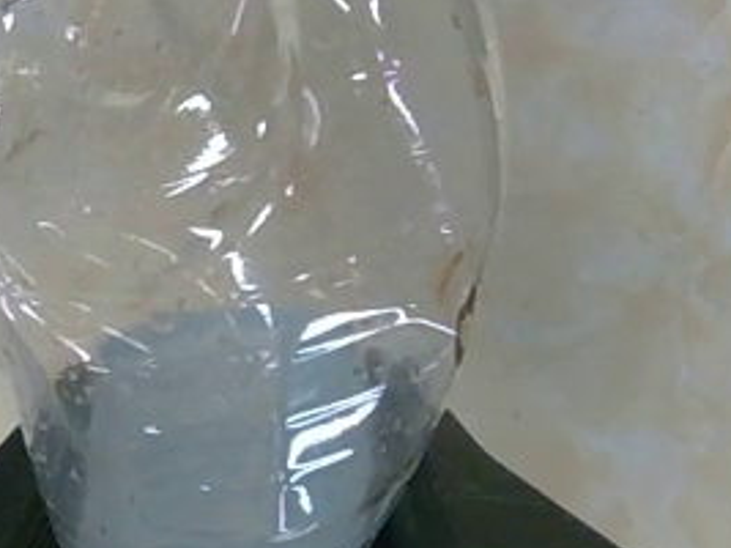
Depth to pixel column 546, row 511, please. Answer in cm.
That's 10.0 cm.
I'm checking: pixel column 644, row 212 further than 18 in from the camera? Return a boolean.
False
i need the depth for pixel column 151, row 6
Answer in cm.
Maybe 8.7 cm.
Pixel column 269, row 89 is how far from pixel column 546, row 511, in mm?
It comes to 42 mm.
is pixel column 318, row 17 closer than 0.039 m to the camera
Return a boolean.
False
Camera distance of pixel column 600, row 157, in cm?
Around 30.0 cm.
